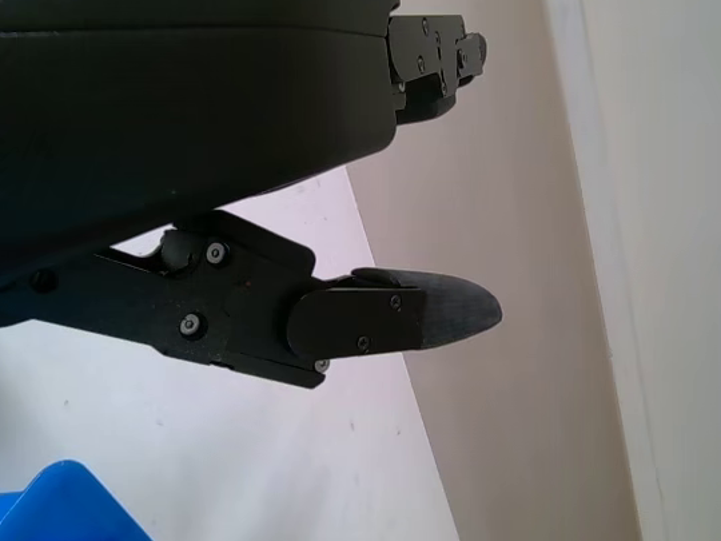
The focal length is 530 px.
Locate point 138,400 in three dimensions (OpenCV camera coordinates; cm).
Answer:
(-11.0, 6.4, 25.8)

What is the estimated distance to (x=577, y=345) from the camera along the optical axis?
1.748 ft

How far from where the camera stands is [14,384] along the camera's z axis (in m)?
0.20

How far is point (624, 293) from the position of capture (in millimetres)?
502

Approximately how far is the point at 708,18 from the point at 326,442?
1.467 ft

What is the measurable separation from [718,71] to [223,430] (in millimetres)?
464

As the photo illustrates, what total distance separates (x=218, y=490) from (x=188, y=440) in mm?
38

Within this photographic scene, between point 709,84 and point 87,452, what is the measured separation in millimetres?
507

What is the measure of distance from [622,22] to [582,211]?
0.524ft

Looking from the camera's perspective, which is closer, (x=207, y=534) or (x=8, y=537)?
(x=8, y=537)

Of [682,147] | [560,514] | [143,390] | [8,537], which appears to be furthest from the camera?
[560,514]

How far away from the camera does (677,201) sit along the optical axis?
1.516 ft

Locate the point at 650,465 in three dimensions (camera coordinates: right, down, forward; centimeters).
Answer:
(31.5, 21.2, 56.6)

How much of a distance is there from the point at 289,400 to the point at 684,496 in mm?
479

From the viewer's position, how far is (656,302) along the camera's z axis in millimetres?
500

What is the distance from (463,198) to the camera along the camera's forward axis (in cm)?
50.3

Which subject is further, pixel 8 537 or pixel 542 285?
pixel 542 285

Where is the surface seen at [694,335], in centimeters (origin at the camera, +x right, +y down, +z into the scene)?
(32.2, 6.3, 50.3)

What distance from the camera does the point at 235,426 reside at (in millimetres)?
318

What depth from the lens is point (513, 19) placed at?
1.434 feet

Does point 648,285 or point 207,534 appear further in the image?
point 648,285

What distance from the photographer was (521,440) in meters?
0.59

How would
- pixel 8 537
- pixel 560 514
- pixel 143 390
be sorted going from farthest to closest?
pixel 560 514 → pixel 143 390 → pixel 8 537
